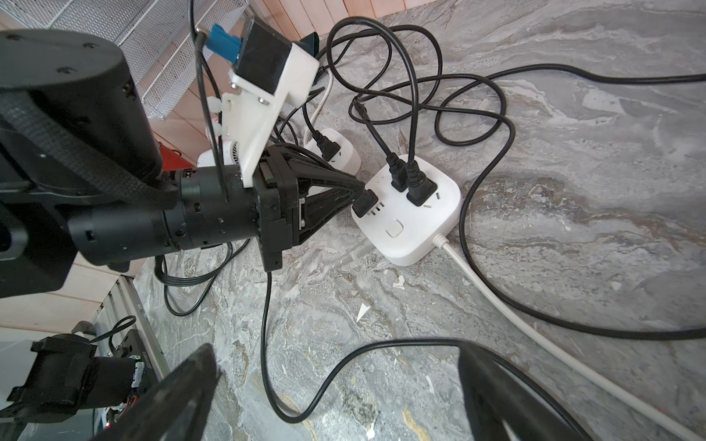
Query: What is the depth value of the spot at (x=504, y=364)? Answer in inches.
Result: Approx. 7.4 in
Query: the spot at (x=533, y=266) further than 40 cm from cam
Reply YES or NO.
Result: NO
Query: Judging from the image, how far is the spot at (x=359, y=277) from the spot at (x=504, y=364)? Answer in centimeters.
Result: Approx. 14.6 cm
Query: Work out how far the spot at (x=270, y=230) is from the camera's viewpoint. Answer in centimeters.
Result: Approx. 16.6 cm
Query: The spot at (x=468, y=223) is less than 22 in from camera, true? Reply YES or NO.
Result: YES
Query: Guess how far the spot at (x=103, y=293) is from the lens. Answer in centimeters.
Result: Approx. 61.8 cm
